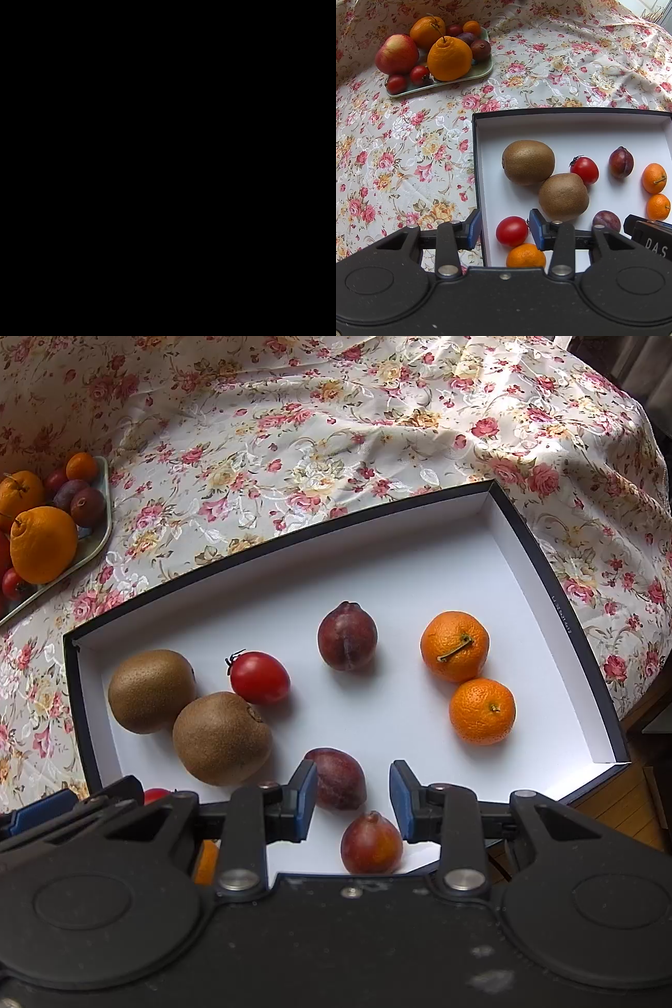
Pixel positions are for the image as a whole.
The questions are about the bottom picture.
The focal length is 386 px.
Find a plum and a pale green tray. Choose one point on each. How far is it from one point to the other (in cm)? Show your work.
Plum: at (337, 777), depth ≈ 20.2 cm
Pale green tray: at (102, 538), depth ≈ 26.9 cm
Difference in the image plane ≈ 27.4 cm
Depth difference = 26.9 - 20.2 = 6.7 cm
Total distance = √(difference in the image plane² + depth difference²) = √(27.4² + 6.7²) = 28.2 cm
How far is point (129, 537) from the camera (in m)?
0.270
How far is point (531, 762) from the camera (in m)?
0.229
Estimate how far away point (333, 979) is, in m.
0.037
